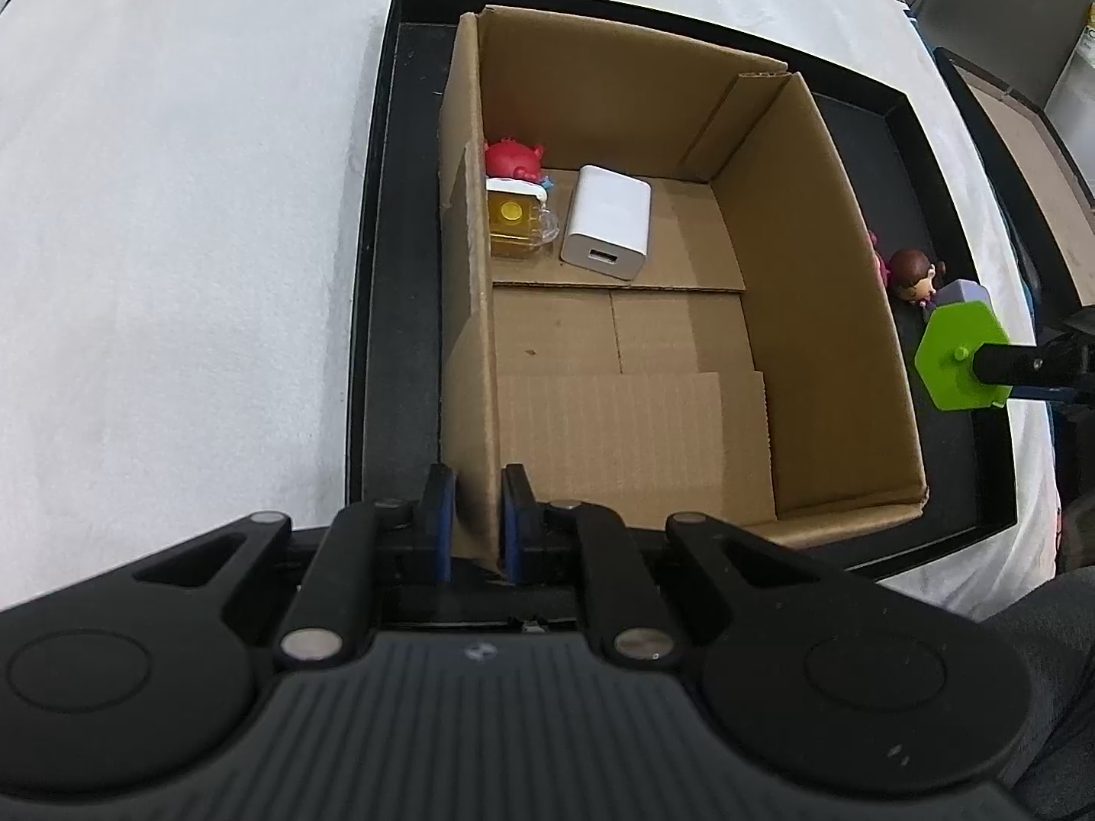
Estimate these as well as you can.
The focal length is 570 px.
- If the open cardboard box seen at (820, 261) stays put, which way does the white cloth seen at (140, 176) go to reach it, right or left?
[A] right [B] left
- A
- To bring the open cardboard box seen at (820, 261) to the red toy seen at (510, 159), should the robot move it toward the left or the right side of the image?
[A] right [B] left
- B
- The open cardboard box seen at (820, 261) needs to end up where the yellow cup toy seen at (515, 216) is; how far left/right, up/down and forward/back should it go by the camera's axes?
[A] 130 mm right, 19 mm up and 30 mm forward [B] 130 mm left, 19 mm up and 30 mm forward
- B
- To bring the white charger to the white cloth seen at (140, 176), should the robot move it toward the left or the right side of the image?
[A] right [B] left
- B
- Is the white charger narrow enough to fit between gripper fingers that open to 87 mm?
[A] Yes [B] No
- A
